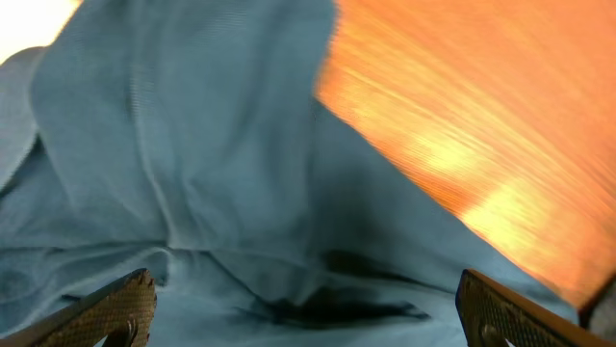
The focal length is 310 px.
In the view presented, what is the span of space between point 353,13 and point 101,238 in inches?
9.02

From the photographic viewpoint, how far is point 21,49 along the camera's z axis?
164 millimetres

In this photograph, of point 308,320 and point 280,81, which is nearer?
point 280,81

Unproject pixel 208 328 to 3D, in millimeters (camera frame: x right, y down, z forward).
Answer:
(-76, 116, 235)

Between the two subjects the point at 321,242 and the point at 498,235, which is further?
the point at 498,235

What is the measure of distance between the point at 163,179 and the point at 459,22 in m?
0.264

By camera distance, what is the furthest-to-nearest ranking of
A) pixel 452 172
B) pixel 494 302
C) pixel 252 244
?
pixel 452 172
pixel 252 244
pixel 494 302

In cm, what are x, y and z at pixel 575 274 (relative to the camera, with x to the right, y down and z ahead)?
(39.5, 14.8, 45.9)

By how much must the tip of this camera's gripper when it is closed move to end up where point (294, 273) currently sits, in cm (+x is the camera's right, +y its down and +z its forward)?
(-1.1, 4.8, 16.5)

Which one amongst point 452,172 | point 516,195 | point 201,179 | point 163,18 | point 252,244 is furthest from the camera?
point 516,195

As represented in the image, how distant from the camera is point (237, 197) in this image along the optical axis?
22.5 centimetres

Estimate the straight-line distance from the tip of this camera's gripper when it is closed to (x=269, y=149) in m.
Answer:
0.144

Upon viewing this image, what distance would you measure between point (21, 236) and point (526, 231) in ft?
1.597

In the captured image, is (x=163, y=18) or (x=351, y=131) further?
(x=351, y=131)

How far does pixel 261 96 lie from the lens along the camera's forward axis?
0.212 meters

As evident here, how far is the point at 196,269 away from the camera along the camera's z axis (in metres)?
0.220

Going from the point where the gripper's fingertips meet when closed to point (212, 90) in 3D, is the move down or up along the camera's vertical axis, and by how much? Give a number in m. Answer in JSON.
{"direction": "up", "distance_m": 0.087}

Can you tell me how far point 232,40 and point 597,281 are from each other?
0.638 meters

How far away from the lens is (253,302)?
25.0 cm

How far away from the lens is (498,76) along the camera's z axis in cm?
29.4

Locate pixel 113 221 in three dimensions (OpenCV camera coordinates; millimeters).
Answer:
(-125, 30, 197)

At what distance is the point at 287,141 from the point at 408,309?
22.4 centimetres

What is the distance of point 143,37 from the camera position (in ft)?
0.562

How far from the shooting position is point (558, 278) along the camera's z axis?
0.444 meters

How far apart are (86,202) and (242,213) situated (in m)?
0.097

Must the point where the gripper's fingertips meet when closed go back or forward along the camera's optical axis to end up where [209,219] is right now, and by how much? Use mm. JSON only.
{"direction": "forward", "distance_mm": 123}

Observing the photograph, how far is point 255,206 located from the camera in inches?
9.17
